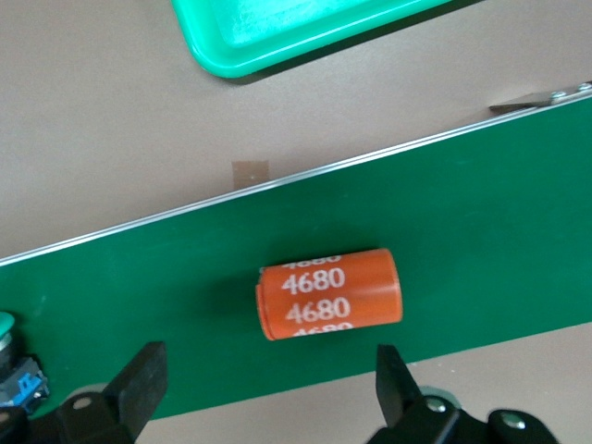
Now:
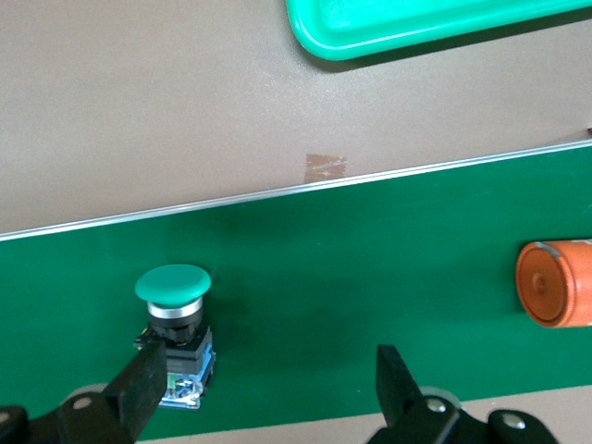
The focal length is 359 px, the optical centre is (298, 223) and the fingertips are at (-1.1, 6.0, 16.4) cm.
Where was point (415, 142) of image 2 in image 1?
[330, 139]
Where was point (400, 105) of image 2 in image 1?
[309, 107]
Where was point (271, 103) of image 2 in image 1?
[191, 120]
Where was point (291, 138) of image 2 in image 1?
[216, 149]
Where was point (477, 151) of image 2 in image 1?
[389, 140]
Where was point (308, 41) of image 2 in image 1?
[207, 63]
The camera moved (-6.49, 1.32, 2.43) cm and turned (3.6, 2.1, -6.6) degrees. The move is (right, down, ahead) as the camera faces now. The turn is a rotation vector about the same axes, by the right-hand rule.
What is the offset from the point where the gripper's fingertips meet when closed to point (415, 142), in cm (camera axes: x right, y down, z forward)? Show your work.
In image 1: (330, 139)
Lens distortion: small
Without the rotation = (330, 139) rotated by (-3.6, -2.1, 6.6) degrees = (324, 166)
Disparity in x = 324 - 415 = -91 px
Pixels from centre = 324 - 298 = 26 px
Depth = (focal length * move right - pixels from centre * move ahead) / disparity = (359 * (-6.49) - 26 * 2.43) / (-91) = (-2329.91 - 63.18) / (-91) = -2393.09 / (-91) = 26.3 cm
Right of the camera = (x - centre x) * depth / focal length = (415 - 298) * 26.3 / 359 = 8.6 cm
Down from the camera = (y - centre y) * depth / focal length = (142 - 223) * 26.3 / 359 = -5.9 cm
From the fingertips = (right, down, depth) - fingertips = (8.6, -5.9, 26.3) - (-1.1, 6.0, 16.4) = (9.7, -11.9, 9.9) cm
Between the fingers? no
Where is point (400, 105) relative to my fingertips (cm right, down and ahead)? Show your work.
In image 1: (309, 107)
Lens distortion: small
Without the rotation = (309, 107) rotated by (-3.6, -2.1, 6.6) degrees = (308, 133)
Disparity in x = 308 - 400 = -92 px
Pixels from centre = 308 - 298 = 10 px
Depth = (focal length * move right - pixels from centre * move ahead) / disparity = (359 * (-6.49) - 10 * 2.43) / (-92) = (-2329.91 - 24.3) / (-92) = -2354.21 / (-92) = 25.6 cm
Right of the camera = (x - centre x) * depth / focal length = (400 - 298) * 25.6 / 359 = 7.3 cm
Down from the camera = (y - centre y) * depth / focal length = (105 - 223) * 25.6 / 359 = -8.4 cm
From the fingertips = (right, down, depth) - fingertips = (7.3, -8.4, 25.6) - (-1.1, 6.0, 16.4) = (8.4, -14.4, 9.2) cm
Between the fingers? no
